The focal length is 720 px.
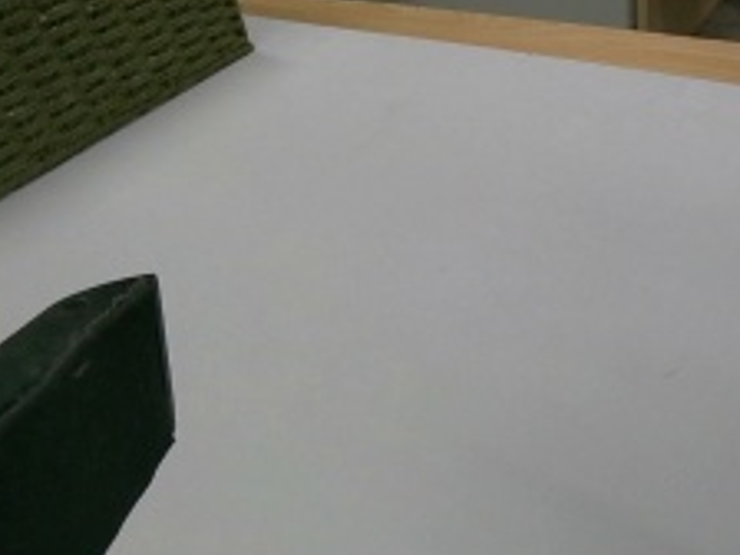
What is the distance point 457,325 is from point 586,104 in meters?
0.189

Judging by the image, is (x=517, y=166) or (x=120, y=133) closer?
(x=517, y=166)

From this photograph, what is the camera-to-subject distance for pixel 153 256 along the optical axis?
1.287ft

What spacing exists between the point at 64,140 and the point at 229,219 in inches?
6.44

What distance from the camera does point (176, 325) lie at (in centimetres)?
34.4

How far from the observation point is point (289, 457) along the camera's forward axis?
270 mm

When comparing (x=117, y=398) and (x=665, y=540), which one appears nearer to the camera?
(x=117, y=398)

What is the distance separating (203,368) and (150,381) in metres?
0.235

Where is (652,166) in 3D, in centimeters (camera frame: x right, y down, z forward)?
(14.4, -5.6, 35.2)

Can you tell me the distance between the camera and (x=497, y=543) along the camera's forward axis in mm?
225

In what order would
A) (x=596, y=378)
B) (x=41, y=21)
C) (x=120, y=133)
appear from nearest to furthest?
(x=596, y=378) < (x=41, y=21) < (x=120, y=133)

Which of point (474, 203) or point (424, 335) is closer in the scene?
point (424, 335)

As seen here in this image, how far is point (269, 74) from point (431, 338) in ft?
1.043

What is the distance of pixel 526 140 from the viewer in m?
0.398

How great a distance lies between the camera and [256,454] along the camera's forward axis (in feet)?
0.905

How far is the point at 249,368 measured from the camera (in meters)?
0.311

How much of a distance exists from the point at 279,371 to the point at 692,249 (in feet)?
0.608

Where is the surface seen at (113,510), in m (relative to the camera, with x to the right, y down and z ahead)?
(-0.028, 0.025, 0.082)

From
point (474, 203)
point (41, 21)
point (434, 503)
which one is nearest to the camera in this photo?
point (434, 503)

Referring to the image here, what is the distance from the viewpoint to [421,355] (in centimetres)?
29.3

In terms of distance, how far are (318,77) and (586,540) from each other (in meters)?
0.392

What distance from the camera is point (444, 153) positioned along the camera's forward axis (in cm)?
40.5

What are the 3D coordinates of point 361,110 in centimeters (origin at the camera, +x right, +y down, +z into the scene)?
(-0.4, -10.9, 46.6)
